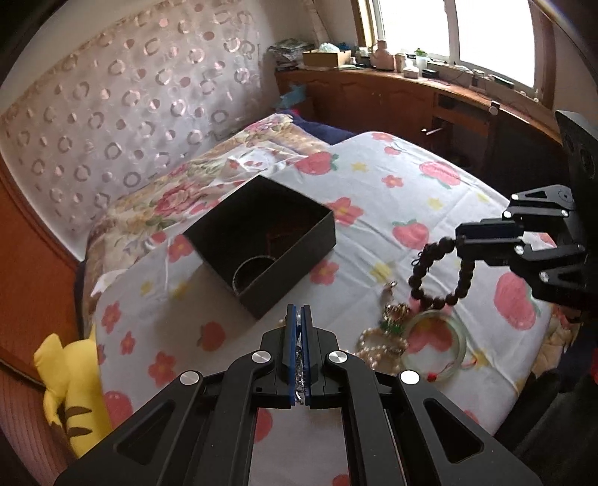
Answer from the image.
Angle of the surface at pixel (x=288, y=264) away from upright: 0°
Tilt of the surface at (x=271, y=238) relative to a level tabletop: 8°
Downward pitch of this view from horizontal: 49°
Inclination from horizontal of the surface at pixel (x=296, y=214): 76°
